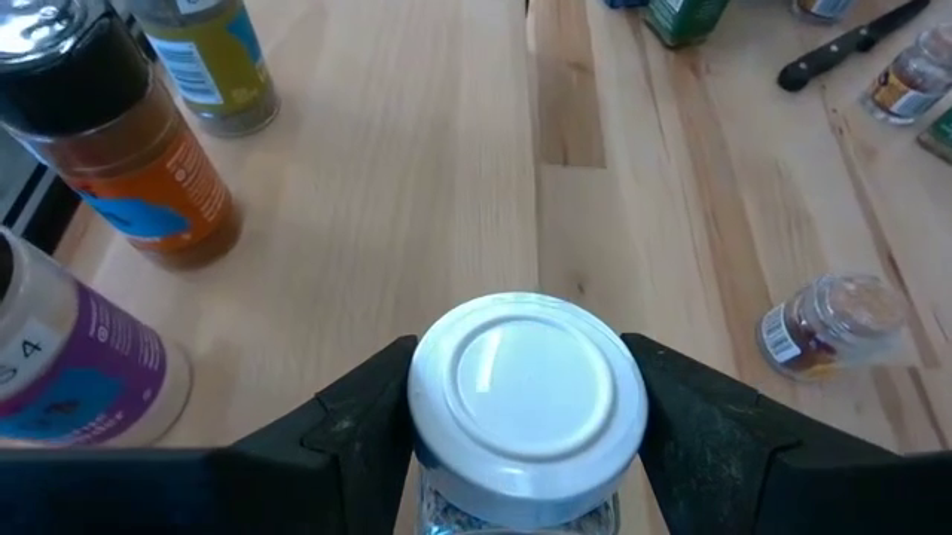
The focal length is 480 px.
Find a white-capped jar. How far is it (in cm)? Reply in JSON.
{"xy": [524, 394], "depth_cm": 8.5}
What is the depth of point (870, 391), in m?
0.251
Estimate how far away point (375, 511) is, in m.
0.066
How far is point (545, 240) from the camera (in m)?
0.285
